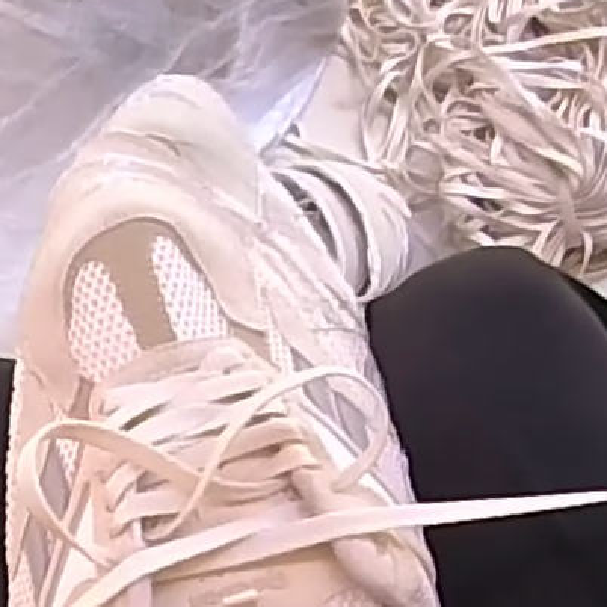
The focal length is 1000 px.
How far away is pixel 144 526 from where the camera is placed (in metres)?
0.30

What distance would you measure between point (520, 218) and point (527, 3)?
0.18 metres

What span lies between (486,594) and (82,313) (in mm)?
176

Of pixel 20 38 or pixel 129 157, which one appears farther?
pixel 20 38

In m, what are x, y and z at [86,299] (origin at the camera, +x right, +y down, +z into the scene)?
(-0.075, -0.001, 0.349)

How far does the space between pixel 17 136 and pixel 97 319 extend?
0.32 meters

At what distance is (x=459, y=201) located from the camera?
799mm

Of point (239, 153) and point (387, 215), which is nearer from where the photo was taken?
point (239, 153)

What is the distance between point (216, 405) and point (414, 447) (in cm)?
10.2

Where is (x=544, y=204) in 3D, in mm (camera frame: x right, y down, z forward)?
(187, -75, 786)

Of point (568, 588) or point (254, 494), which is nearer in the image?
point (254, 494)

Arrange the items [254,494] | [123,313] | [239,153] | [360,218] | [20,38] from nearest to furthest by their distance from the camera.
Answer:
1. [254,494]
2. [123,313]
3. [239,153]
4. [20,38]
5. [360,218]

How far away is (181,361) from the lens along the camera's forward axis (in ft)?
1.10

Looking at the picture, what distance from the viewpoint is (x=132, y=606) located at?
0.908 feet

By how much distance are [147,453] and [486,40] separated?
636 millimetres

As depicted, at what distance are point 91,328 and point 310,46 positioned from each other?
23.33 inches

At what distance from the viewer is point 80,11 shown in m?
0.64

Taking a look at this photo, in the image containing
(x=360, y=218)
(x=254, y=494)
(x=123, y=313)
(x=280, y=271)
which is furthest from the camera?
(x=360, y=218)

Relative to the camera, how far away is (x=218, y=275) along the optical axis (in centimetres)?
36.8

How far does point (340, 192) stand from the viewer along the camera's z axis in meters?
0.77

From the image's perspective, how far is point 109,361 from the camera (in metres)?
0.34

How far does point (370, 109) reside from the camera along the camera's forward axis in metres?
0.88

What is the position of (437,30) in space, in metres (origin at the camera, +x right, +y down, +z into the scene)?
(0.116, -0.233, 0.892)
